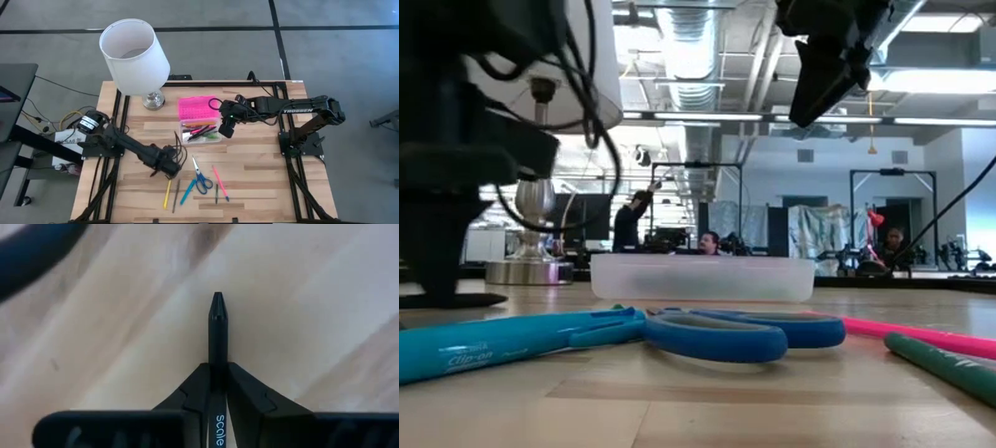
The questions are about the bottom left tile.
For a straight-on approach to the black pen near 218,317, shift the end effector 0.002 metres to the left and 0.031 metres up.
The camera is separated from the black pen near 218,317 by 0.097 metres.
